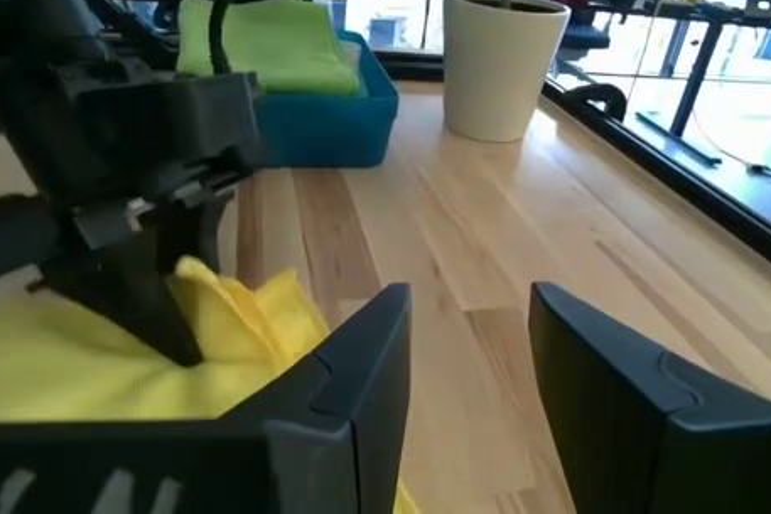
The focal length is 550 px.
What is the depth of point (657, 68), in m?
3.577
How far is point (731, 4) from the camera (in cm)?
267.6
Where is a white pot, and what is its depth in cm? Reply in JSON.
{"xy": [500, 41], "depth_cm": 52.3}
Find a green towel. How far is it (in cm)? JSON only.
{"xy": [282, 42], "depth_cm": 50.4}
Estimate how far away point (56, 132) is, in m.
0.189
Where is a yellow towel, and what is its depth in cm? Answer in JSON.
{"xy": [61, 368], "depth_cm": 24.3}
